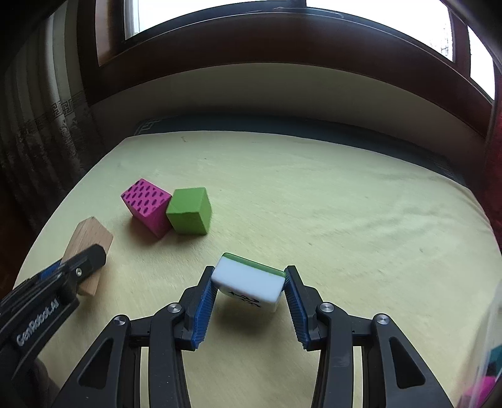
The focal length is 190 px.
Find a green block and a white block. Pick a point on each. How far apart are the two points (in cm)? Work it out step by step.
Green block: pixel (189, 211), depth ≈ 14.0 cm
White block: pixel (257, 284), depth ≈ 9.3 cm
Offset across the image ≈ 6.3 cm
Depth offset = 14.0 - 9.3 = 4.7 cm
Straight-line distance = √(offset across the image² + depth offset²) = √(6.3² + 4.7²) = 7.9 cm
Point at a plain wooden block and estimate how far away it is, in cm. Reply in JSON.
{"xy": [89, 233], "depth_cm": 11.1}
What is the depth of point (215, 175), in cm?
21.5
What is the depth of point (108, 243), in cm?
12.6
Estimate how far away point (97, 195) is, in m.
0.214
